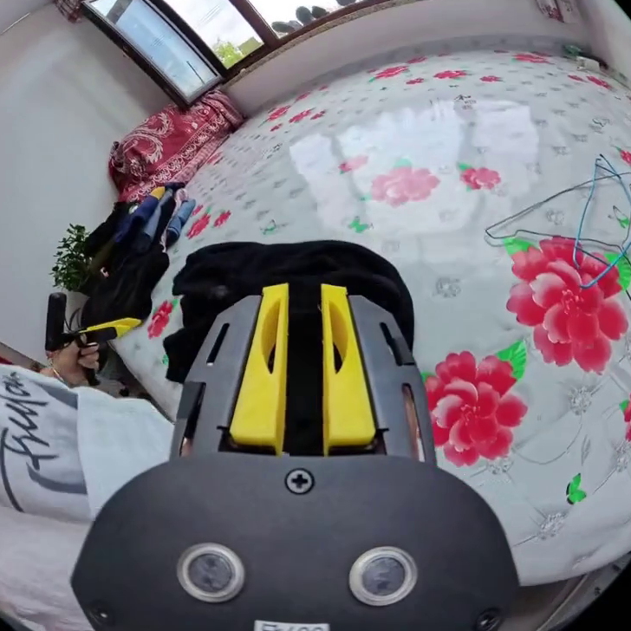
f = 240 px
**Question:** quick check: the spot at pixel 133,224 or the spot at pixel 199,162 closer to cam? Use a full sentence.
**Answer:** The spot at pixel 133,224 and the spot at pixel 199,162 differ in depth, and the closer of them is the spot at pixel 133,224.

**Question:** Who is nearer to the camera, the spot at pixel 263,128 or the spot at pixel 349,168? Use a full sentence.
**Answer:** Of the spot at pixel 263,128 and the spot at pixel 349,168, nearest the camera position is the spot at pixel 349,168.

**Question:** Find the depth of the spot at pixel 231,100. I need it in inches. Use a full sentence.
**Answer:** Looking through the camera, the spot at pixel 231,100 is about 50.0 inches away.

